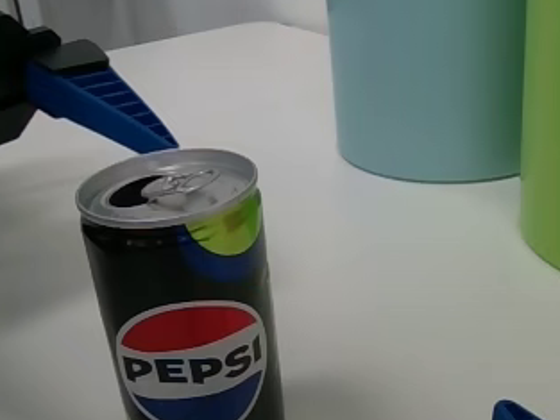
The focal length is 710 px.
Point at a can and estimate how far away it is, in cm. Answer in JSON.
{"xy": [179, 267], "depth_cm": 18.2}
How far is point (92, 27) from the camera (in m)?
1.981
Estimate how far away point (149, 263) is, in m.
0.182
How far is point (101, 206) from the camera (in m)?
0.193
